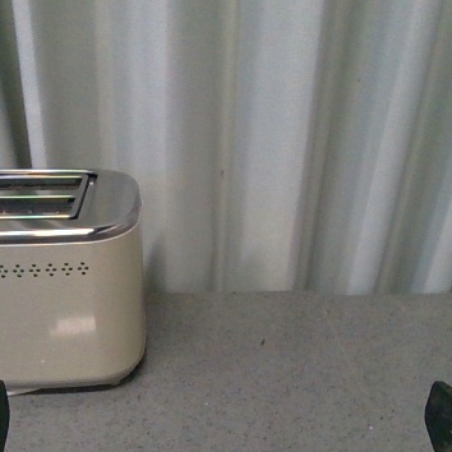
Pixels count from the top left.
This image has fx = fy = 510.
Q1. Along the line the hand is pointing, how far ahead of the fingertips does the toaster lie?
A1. 294 millimeters

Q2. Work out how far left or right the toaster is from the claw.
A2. 145 millimeters to the left

